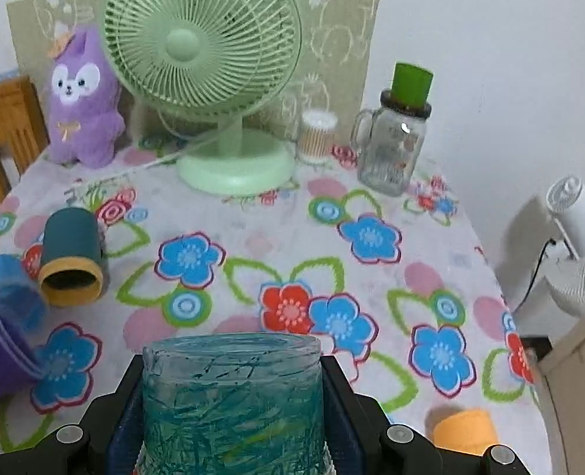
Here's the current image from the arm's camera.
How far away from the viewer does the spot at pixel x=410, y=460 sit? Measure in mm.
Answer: Depth: 65 mm.
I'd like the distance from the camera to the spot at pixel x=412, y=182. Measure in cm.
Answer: Close to 56.4 cm.
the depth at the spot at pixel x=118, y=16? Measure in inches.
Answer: The depth is 11.2 in.
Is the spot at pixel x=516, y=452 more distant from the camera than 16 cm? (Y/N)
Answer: Y
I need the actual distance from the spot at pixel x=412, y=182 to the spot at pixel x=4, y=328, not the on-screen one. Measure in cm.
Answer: Looks like 57.1 cm.
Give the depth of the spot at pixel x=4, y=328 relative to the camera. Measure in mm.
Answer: It's about 216 mm away.
